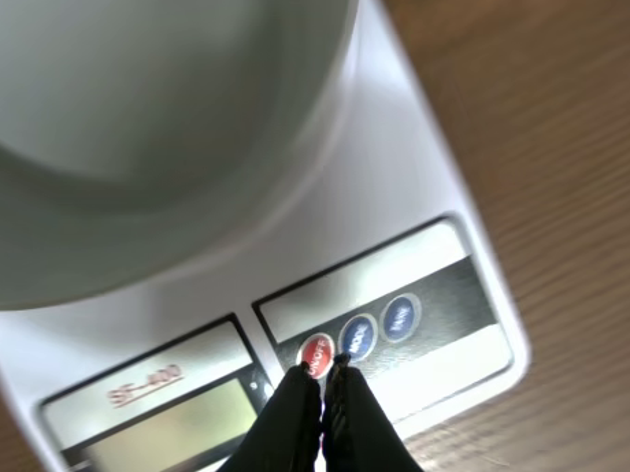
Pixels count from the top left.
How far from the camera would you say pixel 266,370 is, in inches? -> 5.4 inches.
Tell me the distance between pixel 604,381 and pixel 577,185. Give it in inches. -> 2.8 inches.
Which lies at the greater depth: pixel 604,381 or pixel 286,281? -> Pixel 604,381.
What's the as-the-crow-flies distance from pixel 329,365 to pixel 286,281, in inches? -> 1.2 inches.
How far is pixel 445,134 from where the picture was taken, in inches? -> 6.1 inches.
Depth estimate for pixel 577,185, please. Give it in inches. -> 6.1 inches.
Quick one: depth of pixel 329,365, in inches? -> 5.4 inches.
